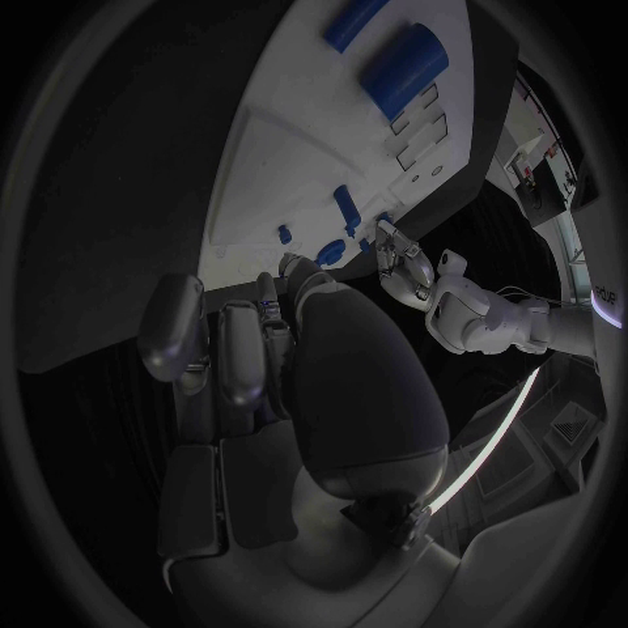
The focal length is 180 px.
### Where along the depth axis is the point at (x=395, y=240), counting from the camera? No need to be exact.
The depth is 11 inches.

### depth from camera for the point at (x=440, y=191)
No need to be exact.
That's 12 inches.

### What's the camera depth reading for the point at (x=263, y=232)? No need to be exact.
About 7 inches.

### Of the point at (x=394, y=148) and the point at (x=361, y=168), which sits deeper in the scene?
I'd go with the point at (x=361, y=168).

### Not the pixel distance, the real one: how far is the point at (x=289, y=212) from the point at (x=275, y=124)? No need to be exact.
Looks like 3 inches.

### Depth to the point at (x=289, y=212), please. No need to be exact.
Roughly 6 inches.

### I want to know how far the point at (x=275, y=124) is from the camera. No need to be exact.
Close to 3 inches.

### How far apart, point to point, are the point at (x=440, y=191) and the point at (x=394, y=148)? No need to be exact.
Best guess: 11 inches.

